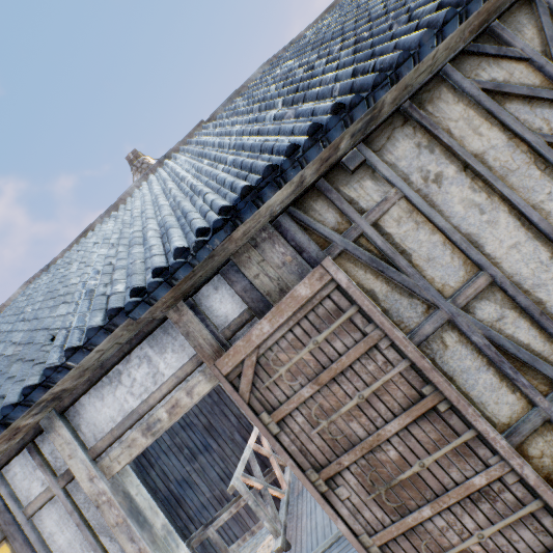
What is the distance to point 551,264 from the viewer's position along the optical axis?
248cm

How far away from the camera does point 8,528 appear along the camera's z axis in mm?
2474

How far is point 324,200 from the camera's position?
2685mm

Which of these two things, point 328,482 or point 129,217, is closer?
point 328,482

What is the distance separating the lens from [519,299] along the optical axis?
2424 mm

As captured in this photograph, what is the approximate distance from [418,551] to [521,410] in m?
1.16

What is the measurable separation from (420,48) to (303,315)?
5.89 feet

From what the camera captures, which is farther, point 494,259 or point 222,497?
point 222,497

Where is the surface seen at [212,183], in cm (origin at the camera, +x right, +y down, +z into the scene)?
(-54, -77, 276)

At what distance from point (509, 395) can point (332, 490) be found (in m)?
1.39

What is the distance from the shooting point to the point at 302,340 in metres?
2.24

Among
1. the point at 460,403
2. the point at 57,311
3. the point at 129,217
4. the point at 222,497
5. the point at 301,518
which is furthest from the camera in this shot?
the point at 222,497

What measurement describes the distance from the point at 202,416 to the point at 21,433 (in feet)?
20.1

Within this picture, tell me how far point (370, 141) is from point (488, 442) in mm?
2220

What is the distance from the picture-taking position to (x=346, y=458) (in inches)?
85.8

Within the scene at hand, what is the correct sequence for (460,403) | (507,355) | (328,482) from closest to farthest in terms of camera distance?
(460,403) → (328,482) → (507,355)

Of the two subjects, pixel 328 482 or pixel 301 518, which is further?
pixel 301 518

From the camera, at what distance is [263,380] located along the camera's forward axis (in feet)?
7.62

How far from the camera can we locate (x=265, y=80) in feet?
17.1

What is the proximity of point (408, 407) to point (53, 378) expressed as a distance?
2.27 metres

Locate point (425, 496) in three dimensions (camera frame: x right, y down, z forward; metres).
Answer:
(0.92, 1.37, 2.06)

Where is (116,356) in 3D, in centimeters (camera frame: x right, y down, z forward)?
(-130, 65, 260)

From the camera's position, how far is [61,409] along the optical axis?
2570mm
